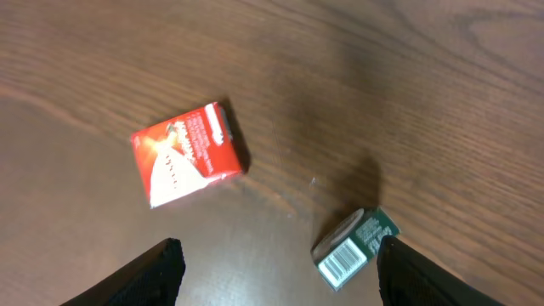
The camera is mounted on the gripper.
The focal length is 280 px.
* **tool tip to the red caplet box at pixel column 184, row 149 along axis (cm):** 15.5
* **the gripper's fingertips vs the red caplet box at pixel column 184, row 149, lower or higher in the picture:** lower
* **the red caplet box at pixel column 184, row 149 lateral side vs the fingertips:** left
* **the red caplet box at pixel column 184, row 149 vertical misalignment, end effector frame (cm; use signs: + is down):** 3.4
